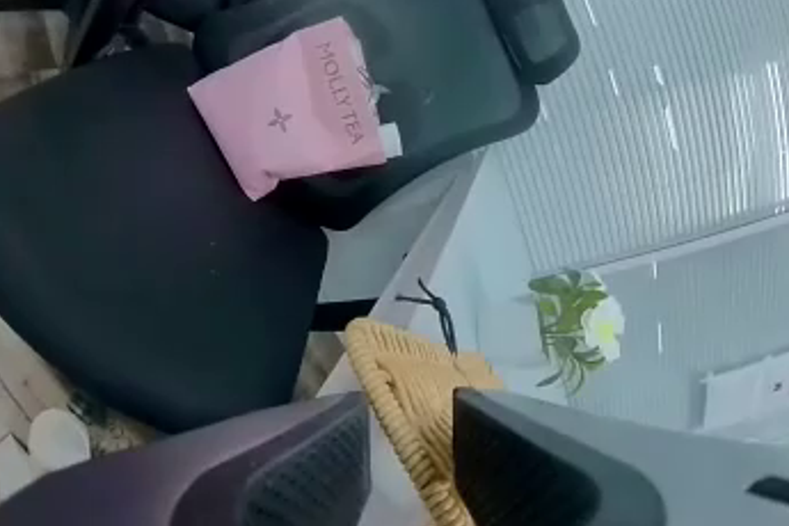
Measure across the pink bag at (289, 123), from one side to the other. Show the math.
True span ≈ 19.7 cm
Edges: (268, 47), (304, 175)
Span in the image = √((304 − 268)² + (175 − 47)²) = 133 px
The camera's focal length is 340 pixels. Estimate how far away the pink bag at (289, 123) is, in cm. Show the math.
Distance = focal length × true span / span in the image = 340 × 19.7 / 133 = 50.4 cm
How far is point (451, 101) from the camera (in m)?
0.67
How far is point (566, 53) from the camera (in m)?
0.65
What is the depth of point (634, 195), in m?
0.79
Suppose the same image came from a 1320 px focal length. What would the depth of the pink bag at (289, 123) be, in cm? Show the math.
Distance = focal length × true span / span in the image = 1320 × 19.7 / 133 = 195.5 cm
